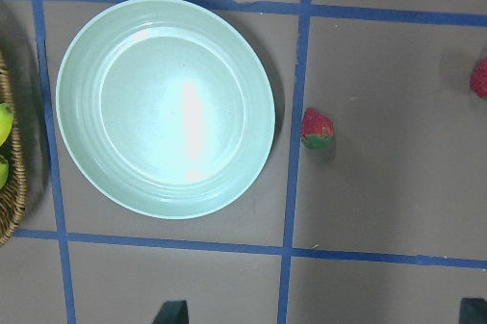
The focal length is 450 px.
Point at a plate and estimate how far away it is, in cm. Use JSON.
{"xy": [166, 104], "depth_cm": 41.8}
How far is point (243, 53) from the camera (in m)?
0.389
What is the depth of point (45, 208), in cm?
46.2
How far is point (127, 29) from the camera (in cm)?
38.8
